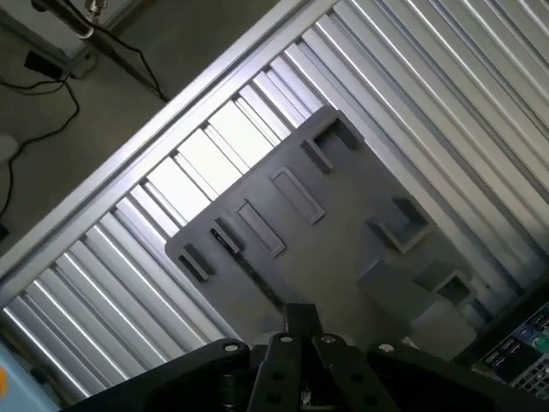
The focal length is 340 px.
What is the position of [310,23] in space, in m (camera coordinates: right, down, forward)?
(0.034, -0.176, 0.318)

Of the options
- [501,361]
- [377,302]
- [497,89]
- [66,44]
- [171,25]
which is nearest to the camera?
[377,302]

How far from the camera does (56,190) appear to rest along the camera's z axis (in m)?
1.18

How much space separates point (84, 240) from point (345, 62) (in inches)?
12.01

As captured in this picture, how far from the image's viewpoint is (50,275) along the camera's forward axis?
12.74 inches

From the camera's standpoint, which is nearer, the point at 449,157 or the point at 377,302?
the point at 377,302

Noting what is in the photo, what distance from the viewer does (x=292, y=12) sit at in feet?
1.05

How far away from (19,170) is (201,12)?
844 mm

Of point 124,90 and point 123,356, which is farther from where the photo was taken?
point 124,90

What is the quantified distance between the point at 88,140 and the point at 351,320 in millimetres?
1172

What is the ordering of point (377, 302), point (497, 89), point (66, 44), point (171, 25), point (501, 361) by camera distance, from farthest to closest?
1. point (171, 25)
2. point (66, 44)
3. point (497, 89)
4. point (501, 361)
5. point (377, 302)

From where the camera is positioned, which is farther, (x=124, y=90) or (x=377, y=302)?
(x=124, y=90)

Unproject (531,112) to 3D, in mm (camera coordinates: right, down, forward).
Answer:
(249, -95, 323)

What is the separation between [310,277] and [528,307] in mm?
203

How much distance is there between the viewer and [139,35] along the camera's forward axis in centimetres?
114.3

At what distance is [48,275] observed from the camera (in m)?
0.32

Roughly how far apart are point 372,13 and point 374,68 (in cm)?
5.2

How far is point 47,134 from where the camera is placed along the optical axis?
46.39 inches

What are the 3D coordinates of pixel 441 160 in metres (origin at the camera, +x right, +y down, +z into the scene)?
(0.160, -0.048, 0.321)

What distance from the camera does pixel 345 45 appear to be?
319mm

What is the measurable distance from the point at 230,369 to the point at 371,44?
32.0 centimetres

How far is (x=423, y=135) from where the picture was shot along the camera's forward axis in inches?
12.60

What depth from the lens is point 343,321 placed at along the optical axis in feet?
1.04
